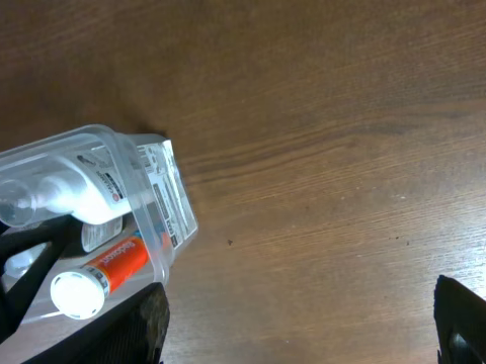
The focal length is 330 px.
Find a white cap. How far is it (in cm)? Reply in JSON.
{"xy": [78, 294], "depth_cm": 20.0}
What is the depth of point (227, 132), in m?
0.32
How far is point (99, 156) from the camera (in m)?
0.25
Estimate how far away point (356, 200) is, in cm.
31.2
